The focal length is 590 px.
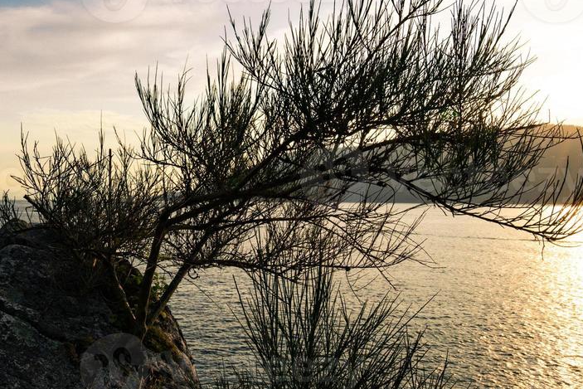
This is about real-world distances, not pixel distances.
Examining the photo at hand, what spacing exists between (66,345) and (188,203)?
10.4 feet

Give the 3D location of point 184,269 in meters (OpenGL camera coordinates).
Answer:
(-2.02, -1.42, -10.79)

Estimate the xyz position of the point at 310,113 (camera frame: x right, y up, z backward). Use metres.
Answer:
(0.24, 1.23, -9.16)

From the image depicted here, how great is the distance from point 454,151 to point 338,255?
2.90 meters

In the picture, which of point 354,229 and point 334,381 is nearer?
point 334,381

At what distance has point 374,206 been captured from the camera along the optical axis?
33.2ft

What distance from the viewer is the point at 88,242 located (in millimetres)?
10535

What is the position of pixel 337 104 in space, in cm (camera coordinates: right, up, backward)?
(62, 133, -906)

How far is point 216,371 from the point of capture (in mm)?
22362

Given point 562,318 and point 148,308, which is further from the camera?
point 562,318

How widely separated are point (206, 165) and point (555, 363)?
27.5 m

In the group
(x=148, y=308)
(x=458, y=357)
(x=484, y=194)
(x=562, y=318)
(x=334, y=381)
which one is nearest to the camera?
(x=334, y=381)

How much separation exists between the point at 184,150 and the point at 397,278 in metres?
45.7

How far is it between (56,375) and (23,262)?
2814 millimetres

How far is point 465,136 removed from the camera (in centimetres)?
915

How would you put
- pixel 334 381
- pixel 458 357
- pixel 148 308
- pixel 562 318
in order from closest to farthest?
pixel 334 381 → pixel 148 308 → pixel 458 357 → pixel 562 318

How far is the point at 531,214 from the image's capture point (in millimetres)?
8948

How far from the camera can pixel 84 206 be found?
10.8 m

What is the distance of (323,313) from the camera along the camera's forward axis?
311 inches

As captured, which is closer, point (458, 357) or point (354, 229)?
point (354, 229)

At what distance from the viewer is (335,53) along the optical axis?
869 centimetres

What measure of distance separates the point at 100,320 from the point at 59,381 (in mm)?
2015

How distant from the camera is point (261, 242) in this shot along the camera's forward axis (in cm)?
1179
